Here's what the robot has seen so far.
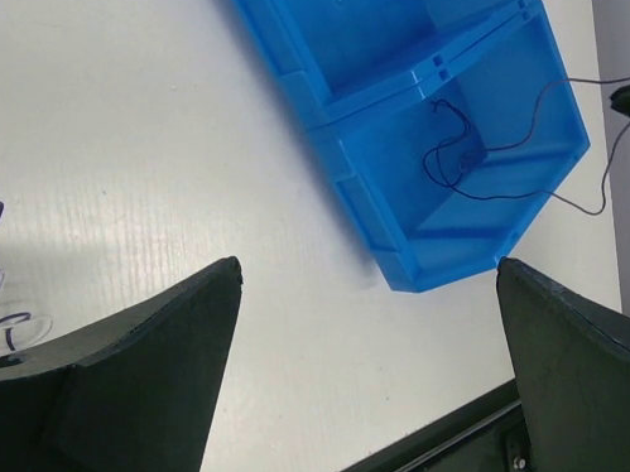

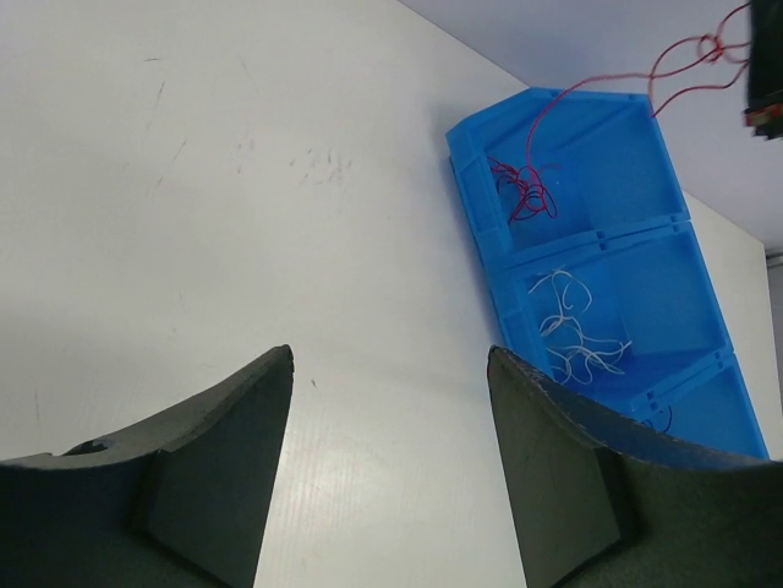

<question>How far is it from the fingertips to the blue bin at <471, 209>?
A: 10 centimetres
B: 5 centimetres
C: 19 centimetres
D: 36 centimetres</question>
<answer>D</answer>
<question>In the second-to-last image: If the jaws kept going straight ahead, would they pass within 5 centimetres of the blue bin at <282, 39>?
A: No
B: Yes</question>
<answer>A</answer>
